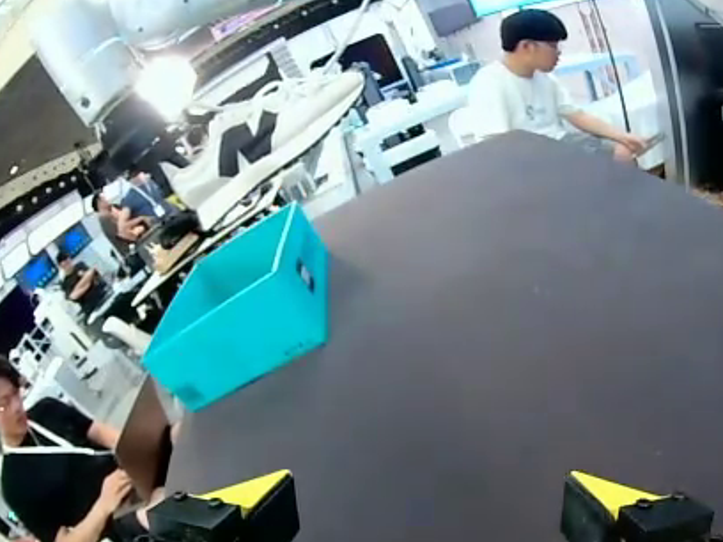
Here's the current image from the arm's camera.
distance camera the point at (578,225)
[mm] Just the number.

502

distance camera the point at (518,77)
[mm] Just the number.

1239

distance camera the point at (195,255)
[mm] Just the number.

2137

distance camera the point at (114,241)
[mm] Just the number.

3161

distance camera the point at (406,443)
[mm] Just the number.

344

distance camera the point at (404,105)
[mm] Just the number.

2127

